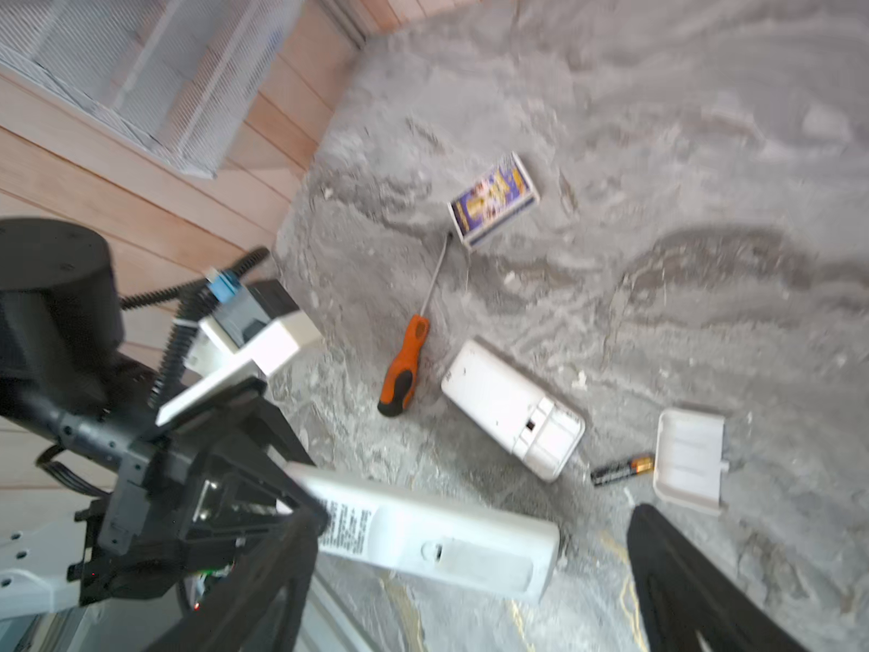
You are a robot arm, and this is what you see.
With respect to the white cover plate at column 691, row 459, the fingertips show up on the left side of the frame.
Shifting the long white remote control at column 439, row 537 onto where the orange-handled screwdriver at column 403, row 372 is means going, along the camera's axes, 0.047 m left, 0.073 m up and 0.144 m forward.
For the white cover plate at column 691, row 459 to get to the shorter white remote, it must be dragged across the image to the left.
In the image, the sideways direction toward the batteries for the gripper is right.
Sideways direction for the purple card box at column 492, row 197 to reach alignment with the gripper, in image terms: left.
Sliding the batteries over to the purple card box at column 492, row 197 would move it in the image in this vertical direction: up.
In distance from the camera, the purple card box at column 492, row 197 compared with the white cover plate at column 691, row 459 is farther.
